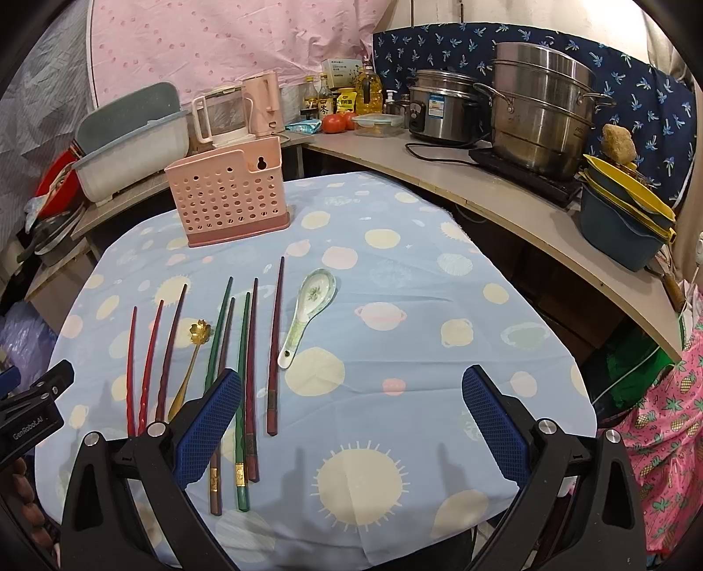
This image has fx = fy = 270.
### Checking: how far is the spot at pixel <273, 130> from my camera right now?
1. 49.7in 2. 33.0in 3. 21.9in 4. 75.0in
2

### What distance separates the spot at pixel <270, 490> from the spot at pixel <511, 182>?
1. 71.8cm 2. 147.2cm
1

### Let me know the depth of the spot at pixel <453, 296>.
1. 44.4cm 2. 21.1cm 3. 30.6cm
3

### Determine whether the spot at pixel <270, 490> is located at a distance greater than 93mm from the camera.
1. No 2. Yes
2

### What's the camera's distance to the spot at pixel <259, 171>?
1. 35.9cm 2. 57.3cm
1

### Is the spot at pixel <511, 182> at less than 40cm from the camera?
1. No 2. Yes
1

